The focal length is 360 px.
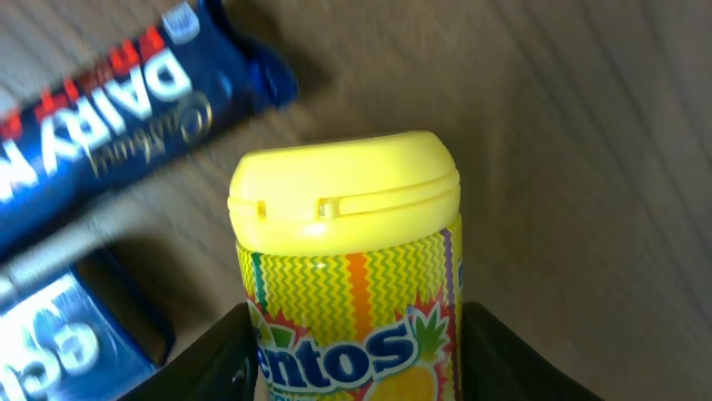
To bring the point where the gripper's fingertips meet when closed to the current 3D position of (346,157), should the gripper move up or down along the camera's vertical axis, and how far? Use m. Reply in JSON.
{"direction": "up", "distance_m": 0.043}

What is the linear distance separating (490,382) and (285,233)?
0.052 m

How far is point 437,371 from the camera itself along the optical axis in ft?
0.258

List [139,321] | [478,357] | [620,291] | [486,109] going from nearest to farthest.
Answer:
[478,357] → [139,321] → [486,109] → [620,291]

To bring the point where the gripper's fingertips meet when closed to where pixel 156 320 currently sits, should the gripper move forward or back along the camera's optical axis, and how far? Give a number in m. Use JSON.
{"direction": "forward", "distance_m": 0.019}

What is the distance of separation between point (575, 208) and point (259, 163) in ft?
0.424

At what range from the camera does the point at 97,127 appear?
88 millimetres

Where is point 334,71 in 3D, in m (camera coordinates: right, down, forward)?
(-0.006, -0.041, 0.117)

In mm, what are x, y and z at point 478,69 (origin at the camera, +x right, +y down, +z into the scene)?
(44, -46, 127)

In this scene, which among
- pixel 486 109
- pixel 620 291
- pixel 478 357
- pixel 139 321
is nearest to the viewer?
pixel 478 357

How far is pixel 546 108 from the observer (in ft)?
0.441

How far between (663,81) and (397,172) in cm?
14.2

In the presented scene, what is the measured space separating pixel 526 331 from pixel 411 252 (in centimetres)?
10.7

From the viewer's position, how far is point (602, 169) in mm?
144

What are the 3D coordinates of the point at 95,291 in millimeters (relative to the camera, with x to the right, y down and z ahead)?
(-68, 24, 95)

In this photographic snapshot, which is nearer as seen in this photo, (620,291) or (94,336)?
(94,336)

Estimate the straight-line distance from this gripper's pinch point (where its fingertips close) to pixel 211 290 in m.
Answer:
0.053

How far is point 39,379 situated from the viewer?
0.092 meters

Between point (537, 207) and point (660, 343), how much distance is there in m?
0.098

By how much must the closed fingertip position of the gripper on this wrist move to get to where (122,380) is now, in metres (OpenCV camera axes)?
(-0.062, 0.014, 0.002)

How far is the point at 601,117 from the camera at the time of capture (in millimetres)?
140

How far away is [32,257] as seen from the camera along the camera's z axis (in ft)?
0.354

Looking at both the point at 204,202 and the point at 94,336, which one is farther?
the point at 204,202

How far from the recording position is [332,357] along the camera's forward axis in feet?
0.239

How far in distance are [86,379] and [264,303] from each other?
2.36 inches

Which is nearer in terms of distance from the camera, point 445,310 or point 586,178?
point 445,310

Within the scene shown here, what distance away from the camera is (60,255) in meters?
0.109
